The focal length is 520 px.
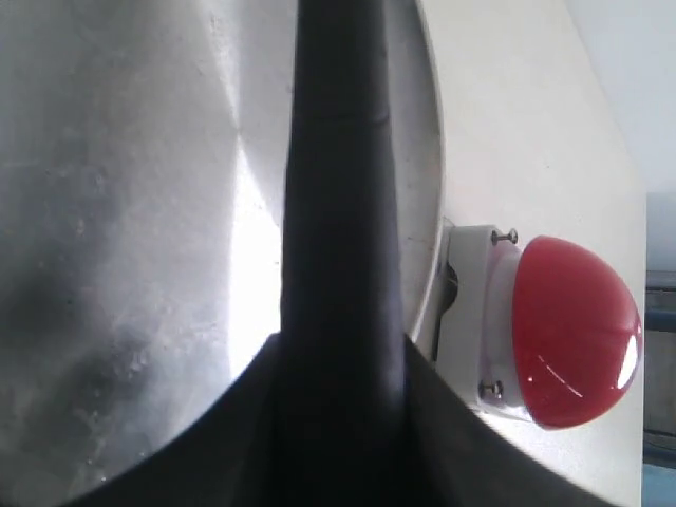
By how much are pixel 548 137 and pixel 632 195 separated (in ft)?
1.316

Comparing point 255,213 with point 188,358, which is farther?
point 255,213

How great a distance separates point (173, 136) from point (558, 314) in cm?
17.2

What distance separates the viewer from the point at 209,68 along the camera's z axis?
138mm

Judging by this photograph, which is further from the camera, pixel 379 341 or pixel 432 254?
pixel 432 254

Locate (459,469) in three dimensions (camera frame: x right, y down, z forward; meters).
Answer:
(0.016, 0.030, 0.067)

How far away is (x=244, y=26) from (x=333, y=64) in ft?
0.250

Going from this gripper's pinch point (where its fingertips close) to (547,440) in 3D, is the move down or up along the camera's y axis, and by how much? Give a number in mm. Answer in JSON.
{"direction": "down", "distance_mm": 122}

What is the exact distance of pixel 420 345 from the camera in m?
0.231

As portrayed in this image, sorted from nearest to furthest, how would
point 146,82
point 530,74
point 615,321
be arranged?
point 146,82 < point 615,321 < point 530,74

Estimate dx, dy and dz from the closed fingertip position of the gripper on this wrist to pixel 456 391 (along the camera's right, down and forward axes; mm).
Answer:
(51, 38, 107)

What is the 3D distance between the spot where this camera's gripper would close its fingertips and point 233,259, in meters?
0.046

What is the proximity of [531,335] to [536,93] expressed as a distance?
22.2 centimetres

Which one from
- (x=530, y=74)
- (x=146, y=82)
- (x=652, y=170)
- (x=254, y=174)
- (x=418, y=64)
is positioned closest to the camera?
(x=146, y=82)

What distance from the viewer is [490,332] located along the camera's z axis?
22.8 centimetres

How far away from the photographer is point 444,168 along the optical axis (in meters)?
0.215

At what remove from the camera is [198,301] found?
0.134 metres

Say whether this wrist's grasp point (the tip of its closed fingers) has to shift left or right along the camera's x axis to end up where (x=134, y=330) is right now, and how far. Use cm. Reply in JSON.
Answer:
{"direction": "left", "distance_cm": 4.8}

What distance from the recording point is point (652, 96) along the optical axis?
57.0cm

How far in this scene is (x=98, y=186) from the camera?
11.3 cm

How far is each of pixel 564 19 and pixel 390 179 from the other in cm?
43.9

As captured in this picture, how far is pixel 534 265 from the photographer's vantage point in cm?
23.2

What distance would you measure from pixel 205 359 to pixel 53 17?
0.085 m

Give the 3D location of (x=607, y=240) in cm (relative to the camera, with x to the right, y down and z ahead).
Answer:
(30.0, 1.1, 57.9)

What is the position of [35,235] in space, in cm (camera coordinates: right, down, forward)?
(-5.9, 0.1, 10.2)

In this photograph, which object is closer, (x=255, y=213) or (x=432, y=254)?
(x=255, y=213)

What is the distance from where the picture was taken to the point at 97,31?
113mm
